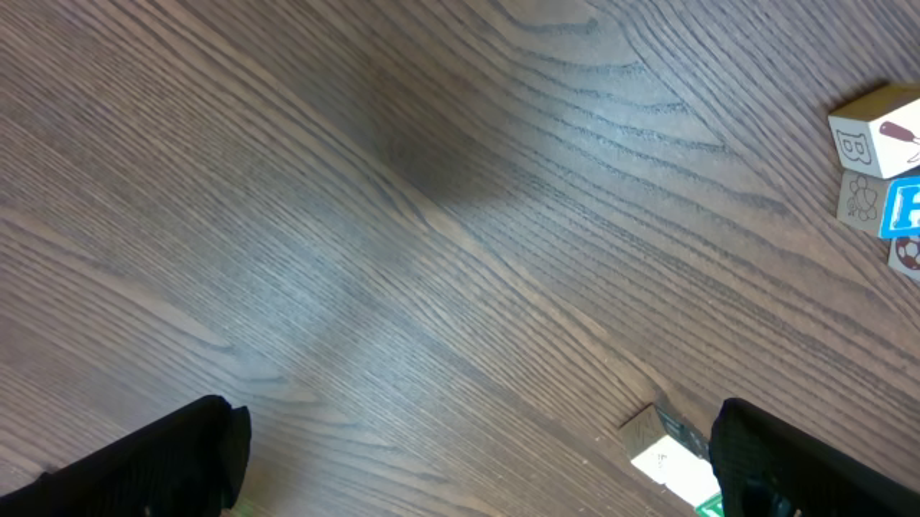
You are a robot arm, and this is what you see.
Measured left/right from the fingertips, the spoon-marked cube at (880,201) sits 20 cm right.
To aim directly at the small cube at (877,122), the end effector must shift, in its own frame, up.
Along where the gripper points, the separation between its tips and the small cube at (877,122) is 14 cm.
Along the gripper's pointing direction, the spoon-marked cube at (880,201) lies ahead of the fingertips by 14 cm.
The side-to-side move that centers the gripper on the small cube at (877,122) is 19 cm right.
